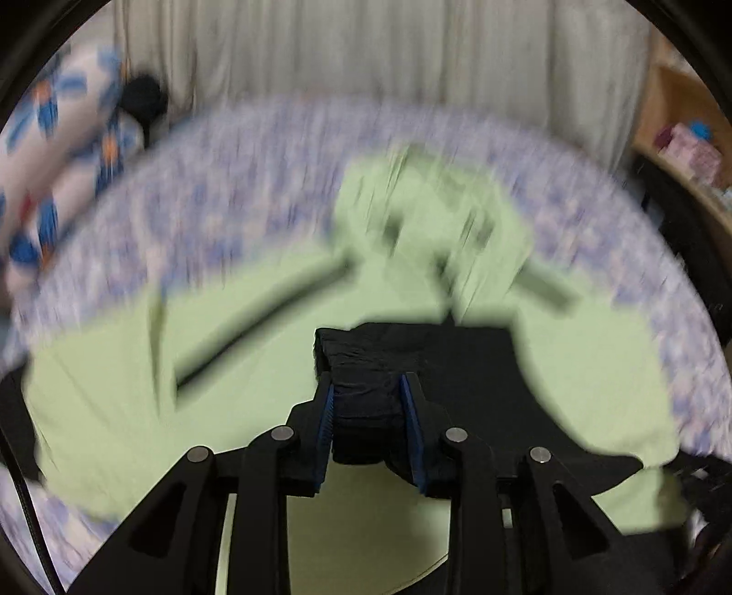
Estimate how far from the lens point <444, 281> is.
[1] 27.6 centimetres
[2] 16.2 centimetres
1

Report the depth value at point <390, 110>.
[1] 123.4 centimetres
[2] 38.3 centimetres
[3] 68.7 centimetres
3

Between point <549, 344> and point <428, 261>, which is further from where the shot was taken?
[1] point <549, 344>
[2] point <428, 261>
2

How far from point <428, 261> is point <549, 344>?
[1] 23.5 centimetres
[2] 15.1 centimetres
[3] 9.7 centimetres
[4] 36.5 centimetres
2

